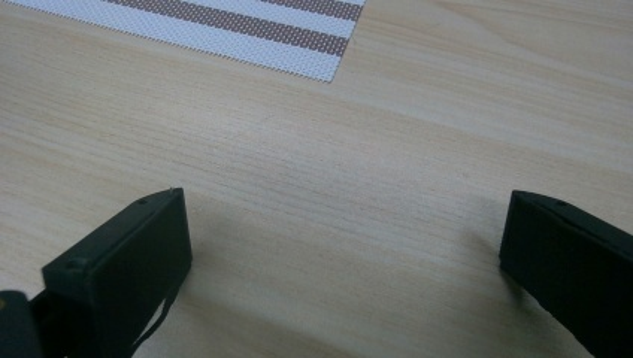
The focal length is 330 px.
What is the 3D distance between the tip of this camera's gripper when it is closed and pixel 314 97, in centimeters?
4.0

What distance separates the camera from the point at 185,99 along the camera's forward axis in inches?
4.84

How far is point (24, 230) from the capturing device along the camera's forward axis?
99mm

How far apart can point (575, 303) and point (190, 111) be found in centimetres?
12.4

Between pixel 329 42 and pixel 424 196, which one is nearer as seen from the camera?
pixel 424 196

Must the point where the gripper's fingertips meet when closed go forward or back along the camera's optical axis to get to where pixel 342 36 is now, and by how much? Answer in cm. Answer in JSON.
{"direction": "forward", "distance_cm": 2.6}

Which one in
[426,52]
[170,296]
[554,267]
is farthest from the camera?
[426,52]

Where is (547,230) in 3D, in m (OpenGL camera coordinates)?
(0.050, -0.011, -0.070)

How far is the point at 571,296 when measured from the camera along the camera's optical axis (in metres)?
0.066

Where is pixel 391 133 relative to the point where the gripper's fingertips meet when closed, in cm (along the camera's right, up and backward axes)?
(1.8, 2.3, -0.4)

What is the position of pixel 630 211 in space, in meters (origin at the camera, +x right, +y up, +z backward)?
(0.101, -0.010, -0.103)

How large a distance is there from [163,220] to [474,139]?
103mm

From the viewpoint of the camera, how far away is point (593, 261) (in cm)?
6.1

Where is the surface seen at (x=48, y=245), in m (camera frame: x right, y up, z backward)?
(-0.081, -0.020, -0.097)

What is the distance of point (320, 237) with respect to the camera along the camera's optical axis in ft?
0.324

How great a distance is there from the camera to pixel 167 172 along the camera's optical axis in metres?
0.109

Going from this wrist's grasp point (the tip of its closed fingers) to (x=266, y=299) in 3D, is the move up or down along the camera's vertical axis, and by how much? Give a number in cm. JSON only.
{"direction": "down", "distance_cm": 2.7}

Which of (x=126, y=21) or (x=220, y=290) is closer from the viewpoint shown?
(x=220, y=290)

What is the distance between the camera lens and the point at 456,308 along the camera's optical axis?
0.090m

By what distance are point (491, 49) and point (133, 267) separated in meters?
0.150

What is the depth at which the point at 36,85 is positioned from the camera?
12.6 cm

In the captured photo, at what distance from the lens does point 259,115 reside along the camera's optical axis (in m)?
0.119

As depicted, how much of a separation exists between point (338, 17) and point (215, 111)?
0.071m

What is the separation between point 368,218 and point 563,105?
0.298ft

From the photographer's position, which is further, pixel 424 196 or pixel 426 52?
pixel 426 52

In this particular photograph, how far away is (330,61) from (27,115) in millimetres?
116

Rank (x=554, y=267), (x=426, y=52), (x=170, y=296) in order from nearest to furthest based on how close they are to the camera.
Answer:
(x=554, y=267) → (x=170, y=296) → (x=426, y=52)
